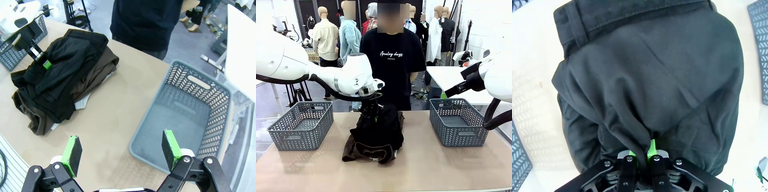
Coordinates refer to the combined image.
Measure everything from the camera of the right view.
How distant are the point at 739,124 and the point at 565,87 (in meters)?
0.38

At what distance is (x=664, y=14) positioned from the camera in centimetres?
10.9

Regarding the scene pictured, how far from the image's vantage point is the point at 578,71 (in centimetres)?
10.9

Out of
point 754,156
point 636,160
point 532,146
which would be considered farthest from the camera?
point 754,156

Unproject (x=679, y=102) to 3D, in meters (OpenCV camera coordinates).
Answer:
(0.030, 0.004, 0.106)

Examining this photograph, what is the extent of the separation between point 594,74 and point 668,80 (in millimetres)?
56

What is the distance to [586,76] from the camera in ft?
0.35

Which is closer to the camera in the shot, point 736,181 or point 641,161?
point 641,161

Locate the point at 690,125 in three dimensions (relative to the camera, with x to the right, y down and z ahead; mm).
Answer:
(45, 25, 121)

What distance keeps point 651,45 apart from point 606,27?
0.152 feet

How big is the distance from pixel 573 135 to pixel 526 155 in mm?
252

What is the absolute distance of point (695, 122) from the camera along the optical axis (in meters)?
0.12

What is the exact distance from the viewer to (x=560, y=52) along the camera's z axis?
0.741 feet

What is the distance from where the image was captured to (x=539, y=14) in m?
0.20

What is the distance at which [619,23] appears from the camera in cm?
11.3

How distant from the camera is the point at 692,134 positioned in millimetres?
122

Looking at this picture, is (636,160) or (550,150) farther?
(550,150)
